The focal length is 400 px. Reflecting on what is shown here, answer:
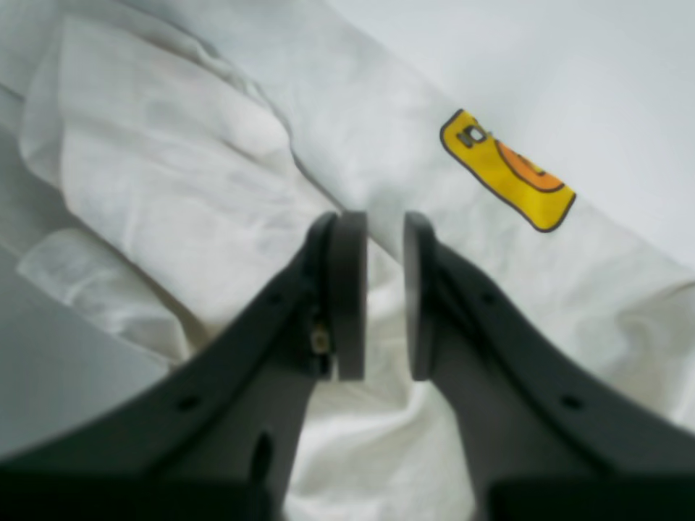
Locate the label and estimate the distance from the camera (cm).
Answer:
[505,168], 20.6 cm

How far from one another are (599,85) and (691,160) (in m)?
0.068

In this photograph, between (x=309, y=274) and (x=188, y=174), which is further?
(x=188, y=174)

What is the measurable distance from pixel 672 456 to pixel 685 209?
224 mm

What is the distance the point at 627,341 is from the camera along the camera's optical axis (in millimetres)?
179

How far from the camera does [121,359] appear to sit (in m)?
0.197

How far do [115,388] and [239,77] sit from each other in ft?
0.514

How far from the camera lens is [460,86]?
0.693ft

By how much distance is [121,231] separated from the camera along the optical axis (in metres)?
0.168

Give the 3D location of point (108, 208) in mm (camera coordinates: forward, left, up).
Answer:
(167, 95, 21)

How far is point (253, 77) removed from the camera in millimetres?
191

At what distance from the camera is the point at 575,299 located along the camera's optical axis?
183 millimetres

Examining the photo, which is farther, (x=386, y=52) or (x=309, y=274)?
(x=386, y=52)

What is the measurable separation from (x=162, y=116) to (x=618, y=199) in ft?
0.755

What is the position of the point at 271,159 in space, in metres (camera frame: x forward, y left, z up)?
(0.184, 0.034, 0.046)

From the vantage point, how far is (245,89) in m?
0.188

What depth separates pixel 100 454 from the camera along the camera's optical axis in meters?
0.050
